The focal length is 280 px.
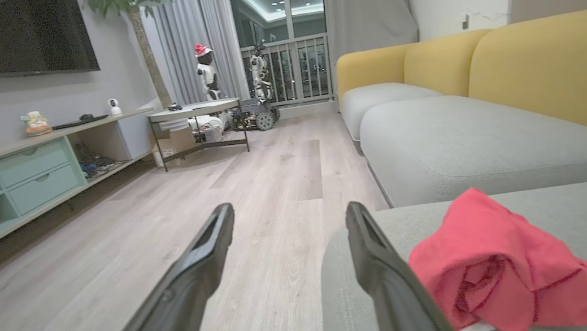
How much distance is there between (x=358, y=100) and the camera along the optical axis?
2012mm

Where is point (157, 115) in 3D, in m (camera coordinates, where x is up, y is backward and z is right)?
(0.397, -2.216, -1.072)

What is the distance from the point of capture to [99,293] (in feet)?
3.288

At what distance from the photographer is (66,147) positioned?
63.97 inches

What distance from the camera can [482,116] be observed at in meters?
1.026

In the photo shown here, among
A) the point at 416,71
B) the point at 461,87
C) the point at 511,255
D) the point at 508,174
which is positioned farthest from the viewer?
the point at 416,71

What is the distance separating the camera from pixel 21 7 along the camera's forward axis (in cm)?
169.8

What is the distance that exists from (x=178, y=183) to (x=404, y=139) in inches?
62.53

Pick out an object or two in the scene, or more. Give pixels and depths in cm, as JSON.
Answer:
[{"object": "dark television", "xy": [5, 20], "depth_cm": 159.2}, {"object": "bundled red garment", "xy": [496, 262], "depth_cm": 27.5}, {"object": "red hat", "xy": [203, 50], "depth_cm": 334.2}]

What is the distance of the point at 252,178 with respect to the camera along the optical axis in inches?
73.03

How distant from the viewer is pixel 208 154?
262.8cm

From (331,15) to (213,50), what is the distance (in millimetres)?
1534

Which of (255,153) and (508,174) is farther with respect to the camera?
(255,153)

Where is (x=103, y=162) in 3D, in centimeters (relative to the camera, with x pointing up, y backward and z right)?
(2.4, -205.4, -140.4)

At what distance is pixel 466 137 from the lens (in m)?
0.854

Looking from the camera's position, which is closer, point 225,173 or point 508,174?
point 508,174

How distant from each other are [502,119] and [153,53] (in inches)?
127.66

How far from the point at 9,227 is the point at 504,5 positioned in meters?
2.912
